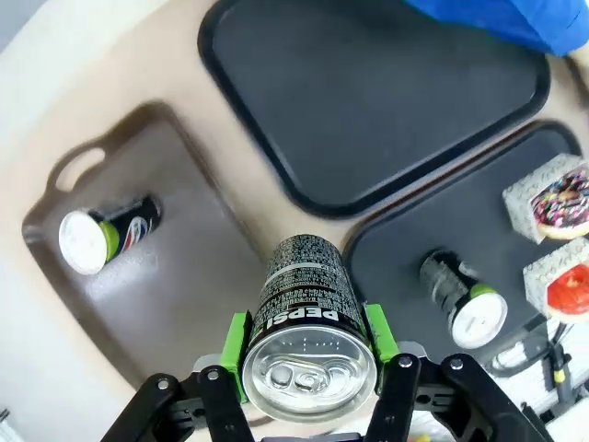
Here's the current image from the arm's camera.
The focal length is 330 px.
In this image, the depth of the can at (308,314) is roughly 11.2 centimeters.
Seen from the camera, the point at (309,16) lies at a depth of 28.0 centimeters.
Looking at the point at (271,172) and the point at (302,364), the one further back is the point at (271,172).
